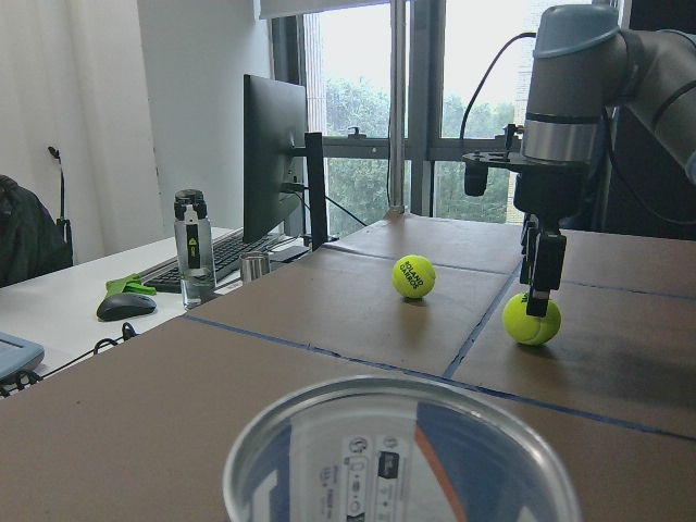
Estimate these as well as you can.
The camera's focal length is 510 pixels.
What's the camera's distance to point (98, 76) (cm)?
219.7

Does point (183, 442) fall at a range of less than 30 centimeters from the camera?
no

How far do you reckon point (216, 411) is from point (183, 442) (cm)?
5.1

